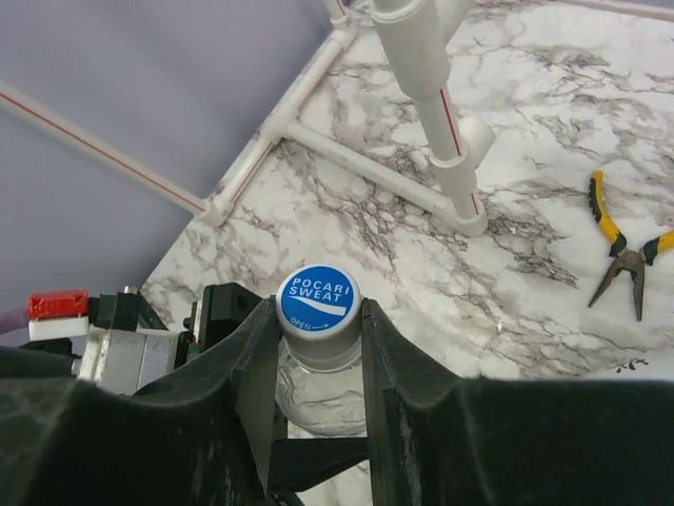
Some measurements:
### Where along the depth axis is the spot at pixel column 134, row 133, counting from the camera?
about 24.3 in

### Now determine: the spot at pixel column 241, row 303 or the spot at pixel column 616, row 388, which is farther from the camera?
the spot at pixel column 241, row 303

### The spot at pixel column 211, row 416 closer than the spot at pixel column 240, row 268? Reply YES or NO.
YES

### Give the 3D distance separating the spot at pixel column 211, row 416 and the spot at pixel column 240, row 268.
about 23.2 in

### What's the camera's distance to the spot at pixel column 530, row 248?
about 18.1 in

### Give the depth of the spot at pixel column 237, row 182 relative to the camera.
about 26.4 in

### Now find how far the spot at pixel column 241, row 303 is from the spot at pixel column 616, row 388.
about 7.6 in

